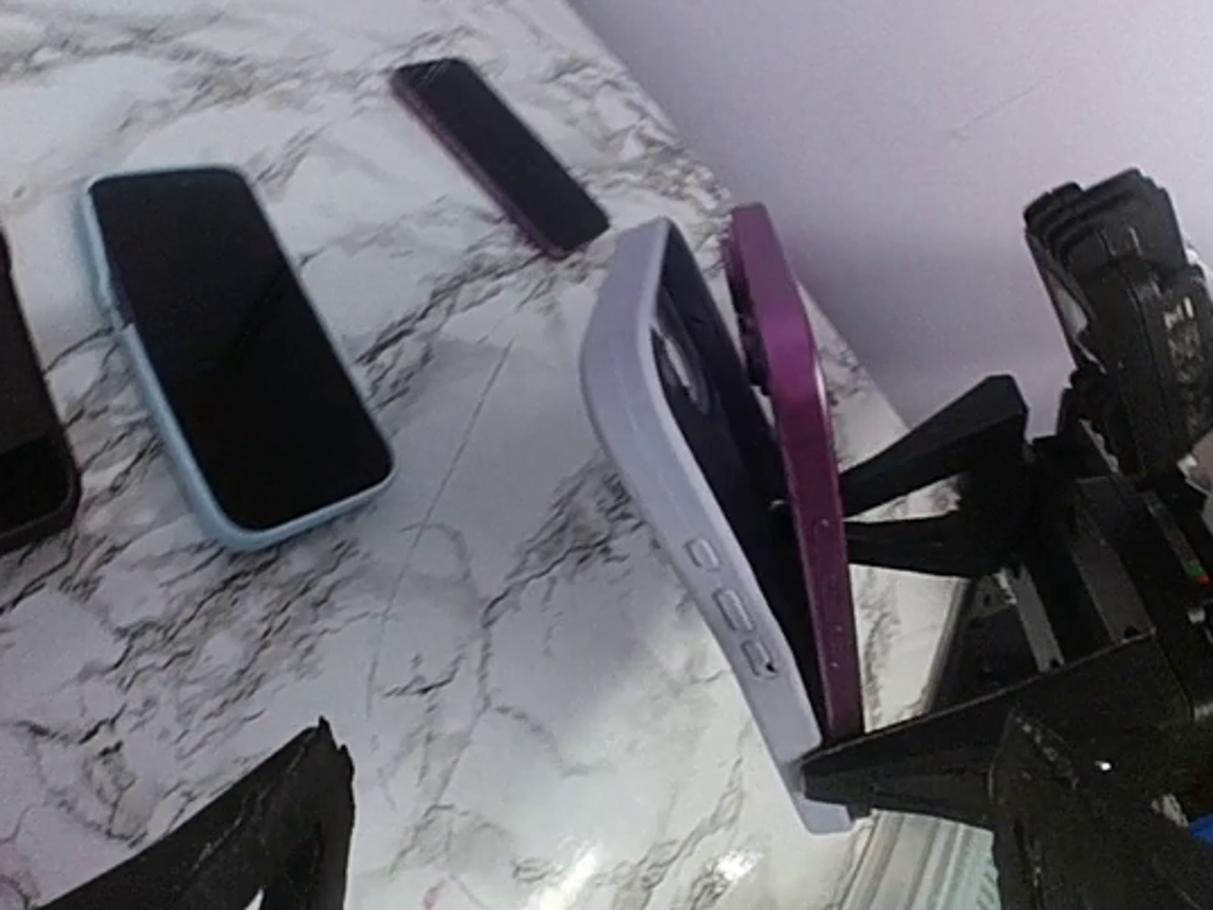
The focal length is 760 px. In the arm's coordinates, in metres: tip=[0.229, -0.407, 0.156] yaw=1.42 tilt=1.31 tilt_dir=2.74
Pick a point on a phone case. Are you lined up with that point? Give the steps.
Phone case: pixel (213, 520)
Where the gripper would land, going straight down: (324, 853)
Gap right in the picture ≈ -0.058 m
Gap up in the picture ≈ 0.081 m
Picture right, in the arm's axes = (cos(yaw), sin(yaw)) = (cos(1.42), sin(1.42)) = (0.150, 0.989)
Picture up, in the arm's axes = (-sin(yaw), cos(yaw)) = (-0.989, 0.150)
Move = gap right × picture right + gap up × picture up = -0.058 × (0.150, 0.989) + 0.081 × (-0.989, 0.150) = (-0.089, -0.045) m
New position = tip + move = (0.229, -0.407) + (-0.089, -0.045) = (0.140, -0.452) m
Length of the move = √((-0.089)² + (-0.045)²) = 0.100 m
Lined up (within 0.02 m)? 0.100 ≥ 0.02, so no
